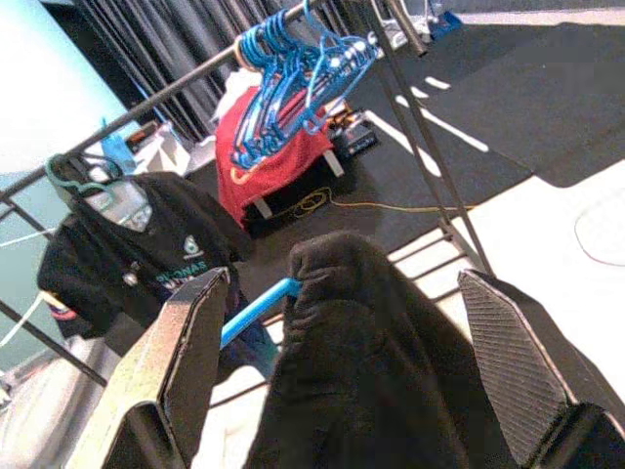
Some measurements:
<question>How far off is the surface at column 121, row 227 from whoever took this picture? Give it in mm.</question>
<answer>808 millimeters.</answer>
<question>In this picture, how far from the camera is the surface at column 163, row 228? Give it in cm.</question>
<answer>86.1 centimeters.</answer>
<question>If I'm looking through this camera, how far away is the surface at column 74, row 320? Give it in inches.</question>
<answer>31.1 inches.</answer>
